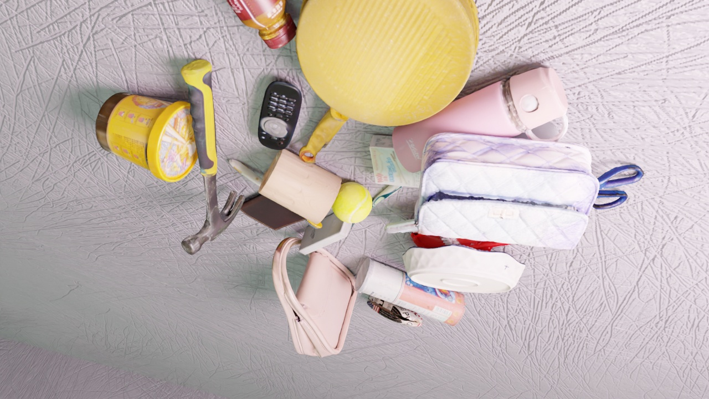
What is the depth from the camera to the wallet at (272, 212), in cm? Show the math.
Opposite edges: (246, 198), (293, 223)
Physical size across the view ≈ 9.8 cm
Size in pixels = √((293 − 246)² + (223 − 198)²) = 53 px
Focal length ≈ 510 px
Depth = focal length × physical size ÷ size in pixels = 510 × 9.8 ÷ 53 = 94.3 cm
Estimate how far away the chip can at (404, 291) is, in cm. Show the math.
Opposite edges: (357, 272), (463, 313)
Physical size across the view ≈ 22.8 cm
Size in pixels = √((463 − 357)² + (313 − 272)²) = 114 px
Depth = focal length × physical size ÷ size in pixels = 510 × 22.8 ÷ 114 = 102.0 cm
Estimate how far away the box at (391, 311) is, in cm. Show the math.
Opposite edges: (367, 303), (422, 323)
Physical size across the view ≈ 12.4 cm
Size in pixels = √((422 − 367)² + (323 − 303)²) = 59 px
Depth = focal length × physical size ÷ size in pixels = 510 × 12.4 ÷ 59 = 107.2 cm
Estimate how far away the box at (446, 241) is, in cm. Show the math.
Opposite edges: (387, 224), (489, 251)
Physical size across the view ≈ 16.7 cm
Size in pixels = √((489 − 387)² + (251 − 224)²) = 106 px
Depth = focal length × physical size ÷ size in pixels = 510 × 16.7 ÷ 106 = 80.3 cm
